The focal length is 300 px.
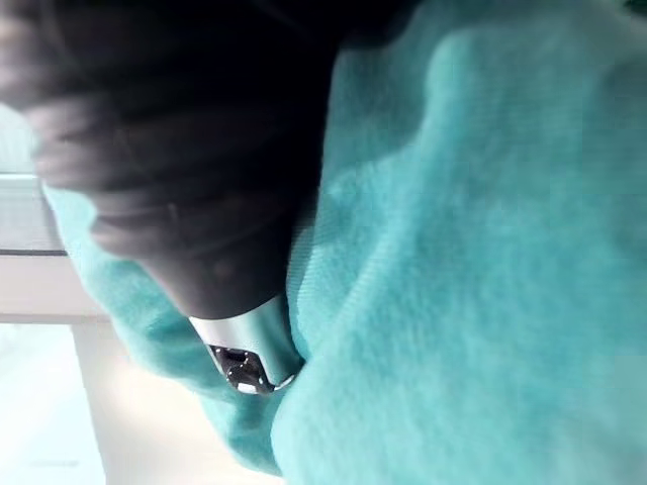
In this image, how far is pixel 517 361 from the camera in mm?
45

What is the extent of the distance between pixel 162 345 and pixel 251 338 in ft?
0.147

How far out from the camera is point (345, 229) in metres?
0.060

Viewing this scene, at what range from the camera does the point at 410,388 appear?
5.4cm

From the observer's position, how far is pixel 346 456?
0.064 metres

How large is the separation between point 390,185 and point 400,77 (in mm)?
17

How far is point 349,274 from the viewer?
61mm

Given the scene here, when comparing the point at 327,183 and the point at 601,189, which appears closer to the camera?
the point at 601,189

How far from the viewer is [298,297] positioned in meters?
0.068

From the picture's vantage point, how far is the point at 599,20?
0.039 meters

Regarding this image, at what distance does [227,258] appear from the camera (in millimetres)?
61

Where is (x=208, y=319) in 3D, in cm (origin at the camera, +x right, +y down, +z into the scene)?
(-2.4, 1.5, 6.8)

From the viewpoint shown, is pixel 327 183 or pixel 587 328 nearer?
pixel 587 328

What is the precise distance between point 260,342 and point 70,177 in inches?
1.87

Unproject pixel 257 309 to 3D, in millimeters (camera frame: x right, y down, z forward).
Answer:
(-13, 12, 67)

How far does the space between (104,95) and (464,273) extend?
0.059 metres

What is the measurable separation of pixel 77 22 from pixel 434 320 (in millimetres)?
64

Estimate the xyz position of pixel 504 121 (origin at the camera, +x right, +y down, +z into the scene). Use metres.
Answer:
(0.028, -0.019, 0.045)

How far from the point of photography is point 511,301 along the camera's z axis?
4.5 cm

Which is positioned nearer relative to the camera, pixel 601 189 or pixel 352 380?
pixel 601 189

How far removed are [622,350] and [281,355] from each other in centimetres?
6.1
